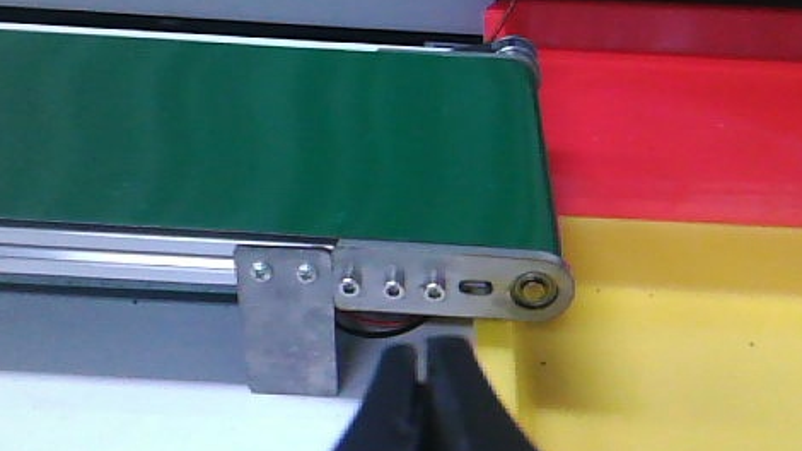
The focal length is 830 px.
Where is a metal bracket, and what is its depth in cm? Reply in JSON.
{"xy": [284, 282], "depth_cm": 29.1}
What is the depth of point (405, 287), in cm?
28.6
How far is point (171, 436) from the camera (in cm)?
30.6
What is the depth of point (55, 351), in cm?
34.1
